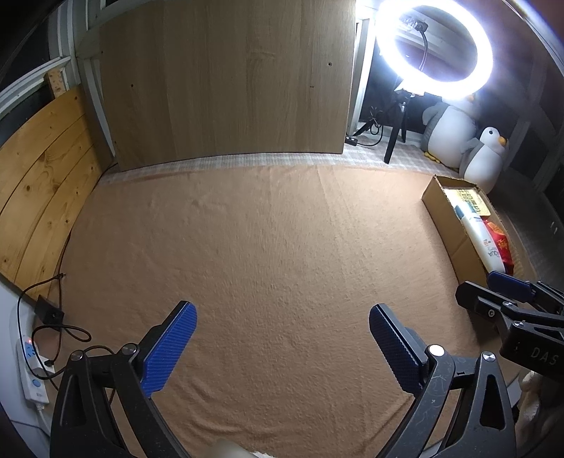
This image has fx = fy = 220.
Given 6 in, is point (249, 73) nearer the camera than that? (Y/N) N
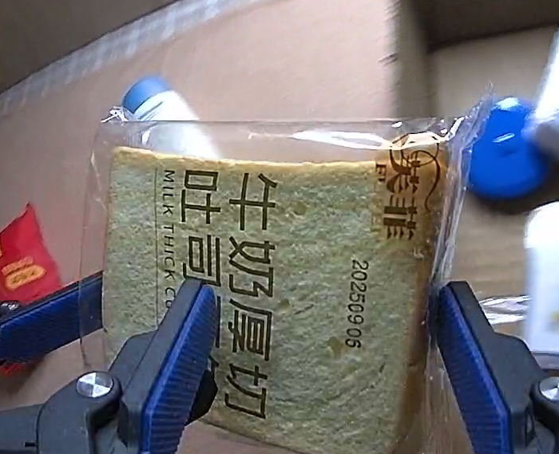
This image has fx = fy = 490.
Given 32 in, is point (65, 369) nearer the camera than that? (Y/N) Y
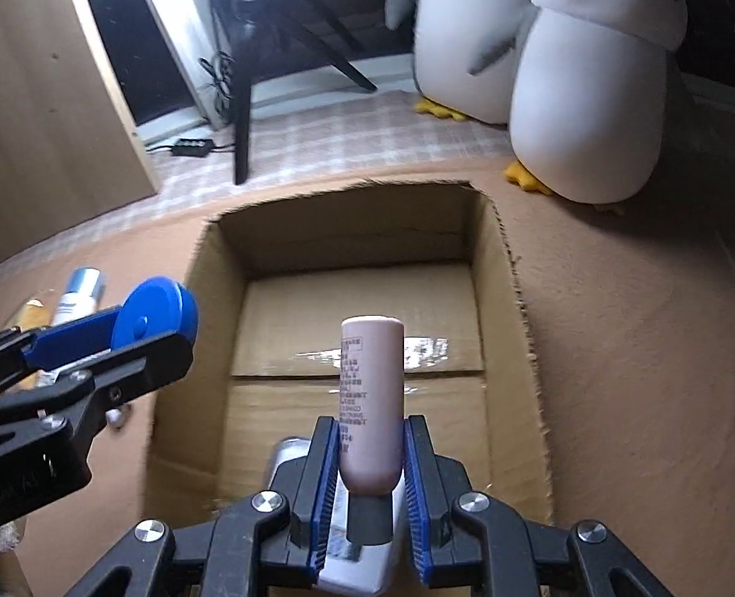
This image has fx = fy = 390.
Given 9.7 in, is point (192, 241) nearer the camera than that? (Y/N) N
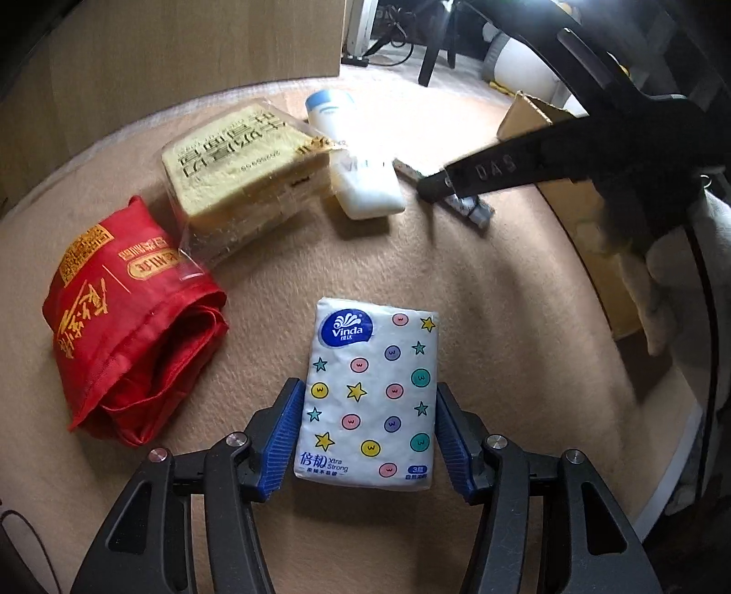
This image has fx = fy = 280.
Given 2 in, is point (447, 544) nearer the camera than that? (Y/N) N
